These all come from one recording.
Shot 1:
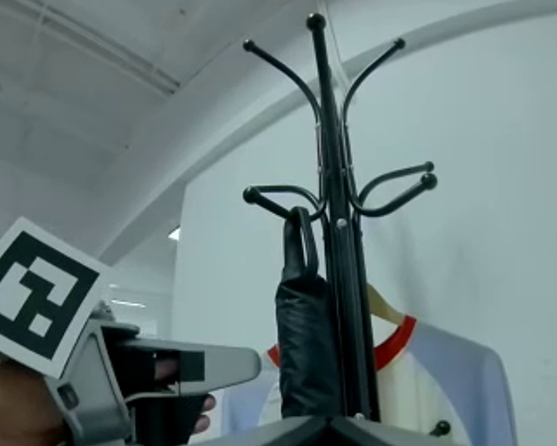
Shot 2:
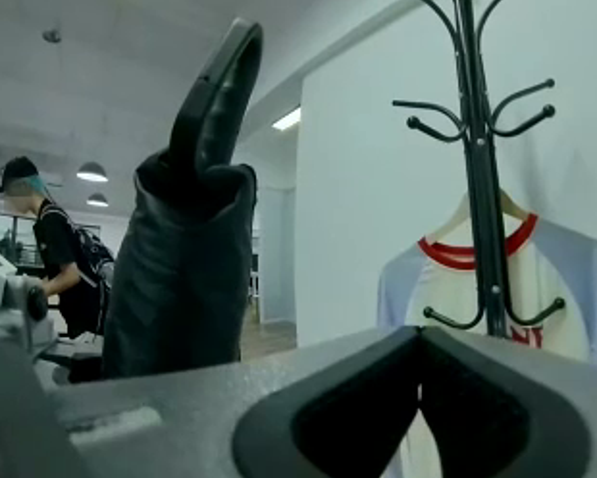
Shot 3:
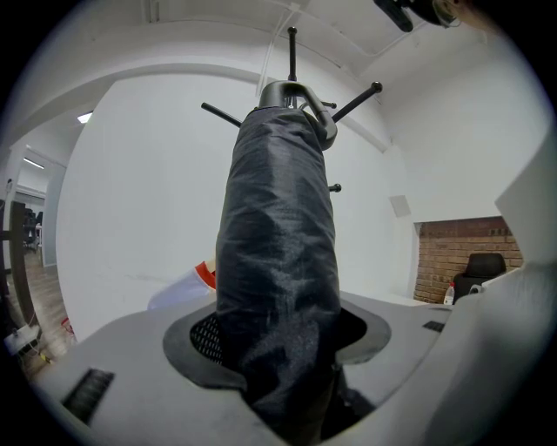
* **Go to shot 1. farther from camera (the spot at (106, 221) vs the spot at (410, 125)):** spot at (106, 221)
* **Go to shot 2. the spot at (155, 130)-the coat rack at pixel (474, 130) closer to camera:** coat rack at pixel (474, 130)
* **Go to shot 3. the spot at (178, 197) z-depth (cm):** 44
